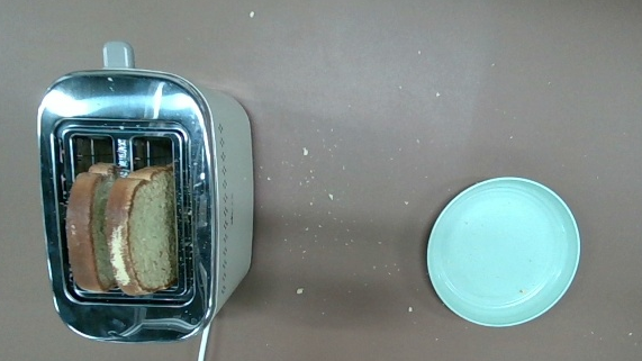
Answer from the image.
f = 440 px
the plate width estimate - 20.0 cm
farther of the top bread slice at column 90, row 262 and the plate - The plate
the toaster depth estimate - 36.9 cm
